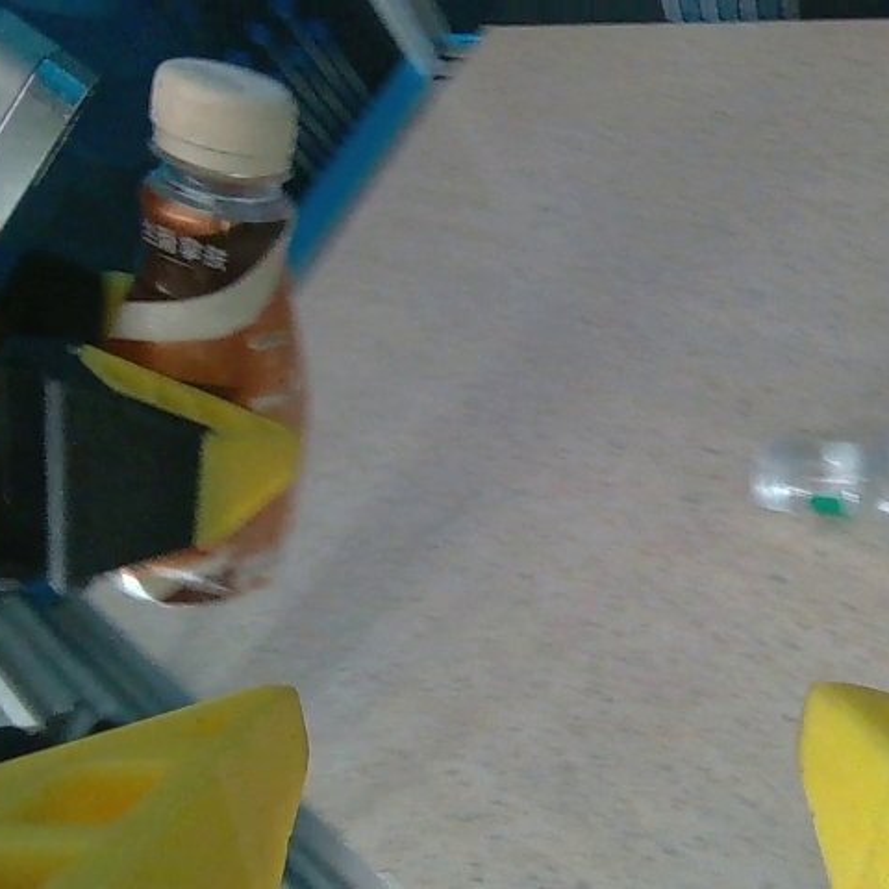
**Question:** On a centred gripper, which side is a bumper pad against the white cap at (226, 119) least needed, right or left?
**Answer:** Right.

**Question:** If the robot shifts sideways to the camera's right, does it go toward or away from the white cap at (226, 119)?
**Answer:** Away from.

